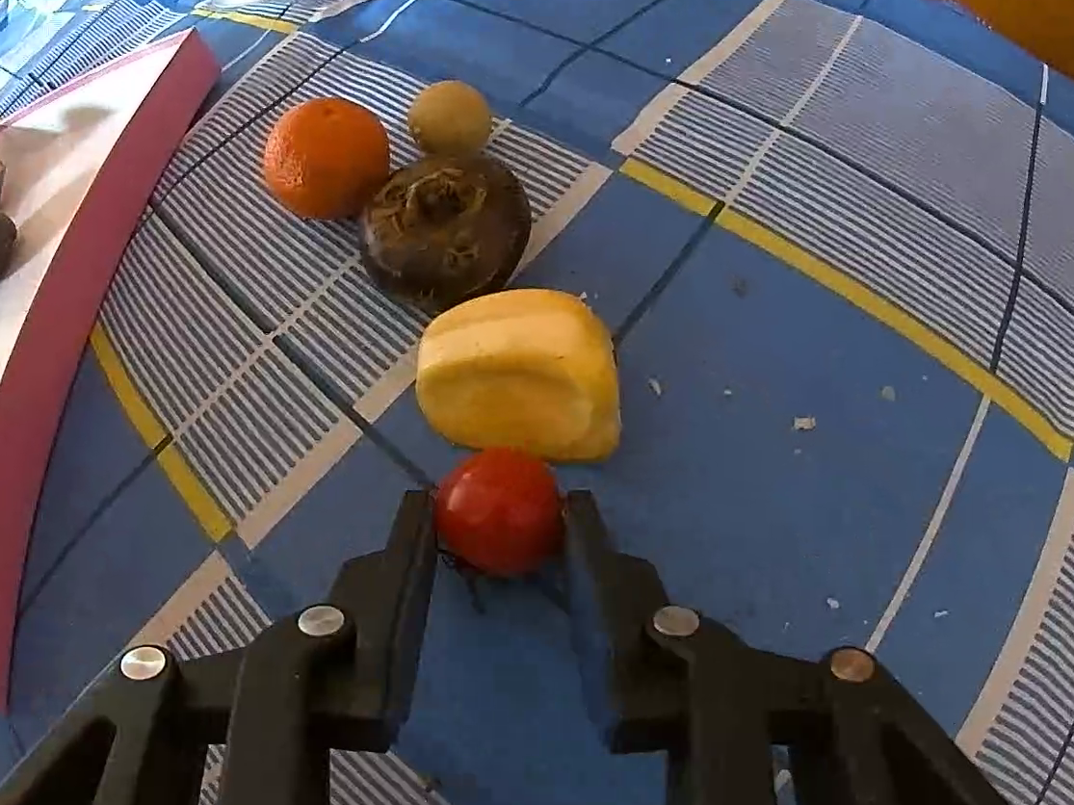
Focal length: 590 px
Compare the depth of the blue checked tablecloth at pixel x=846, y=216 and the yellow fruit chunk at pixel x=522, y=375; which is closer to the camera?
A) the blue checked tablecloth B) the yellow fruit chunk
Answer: B
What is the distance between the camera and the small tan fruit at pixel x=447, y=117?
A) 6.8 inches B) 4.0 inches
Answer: A
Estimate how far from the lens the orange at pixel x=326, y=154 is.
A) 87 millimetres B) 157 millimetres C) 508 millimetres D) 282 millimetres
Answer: B
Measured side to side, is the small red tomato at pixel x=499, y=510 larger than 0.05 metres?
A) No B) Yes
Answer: A
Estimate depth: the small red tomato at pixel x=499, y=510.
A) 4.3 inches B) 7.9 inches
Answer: A
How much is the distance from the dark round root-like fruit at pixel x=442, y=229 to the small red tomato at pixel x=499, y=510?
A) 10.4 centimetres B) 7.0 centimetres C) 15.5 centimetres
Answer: B
